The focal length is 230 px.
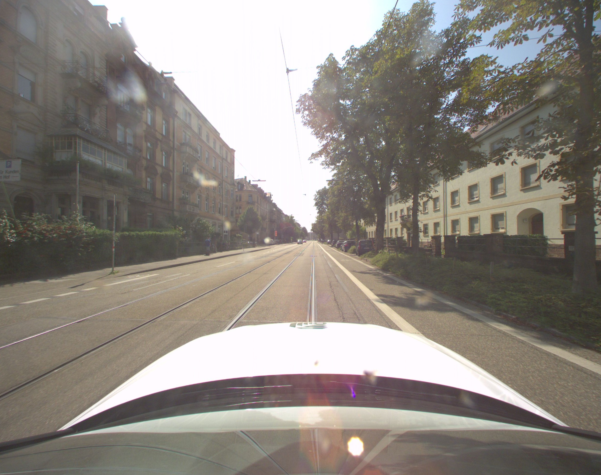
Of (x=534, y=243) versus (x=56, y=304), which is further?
(x=534, y=243)

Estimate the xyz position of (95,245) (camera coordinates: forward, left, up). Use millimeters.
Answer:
(11658, 10379, -400)

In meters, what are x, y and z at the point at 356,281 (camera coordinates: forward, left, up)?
(8.28, -2.08, -1.60)

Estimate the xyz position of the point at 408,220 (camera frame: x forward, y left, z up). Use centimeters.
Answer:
(3502, -1699, 268)

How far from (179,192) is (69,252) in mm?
20192

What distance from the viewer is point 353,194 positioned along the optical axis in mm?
23347

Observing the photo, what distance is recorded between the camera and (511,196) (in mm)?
16662

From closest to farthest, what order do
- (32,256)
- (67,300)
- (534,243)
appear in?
1. (67,300)
2. (32,256)
3. (534,243)

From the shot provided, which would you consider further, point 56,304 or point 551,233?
point 551,233

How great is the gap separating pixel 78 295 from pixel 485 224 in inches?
1020

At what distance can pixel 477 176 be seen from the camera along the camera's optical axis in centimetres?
2029

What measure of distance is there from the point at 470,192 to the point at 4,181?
1173 inches

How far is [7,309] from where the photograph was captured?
17.5 feet

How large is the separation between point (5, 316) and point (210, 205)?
115 ft

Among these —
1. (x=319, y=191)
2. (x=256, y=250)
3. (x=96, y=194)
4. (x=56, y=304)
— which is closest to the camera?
(x=56, y=304)

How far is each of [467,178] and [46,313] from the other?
28034mm

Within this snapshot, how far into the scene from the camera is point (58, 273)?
10016mm

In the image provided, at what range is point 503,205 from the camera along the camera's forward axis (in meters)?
17.4

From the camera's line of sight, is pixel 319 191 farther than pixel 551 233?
Yes

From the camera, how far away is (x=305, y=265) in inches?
538

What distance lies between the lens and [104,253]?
1226 centimetres

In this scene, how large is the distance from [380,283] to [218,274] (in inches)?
272

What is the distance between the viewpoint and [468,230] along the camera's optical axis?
2142 cm
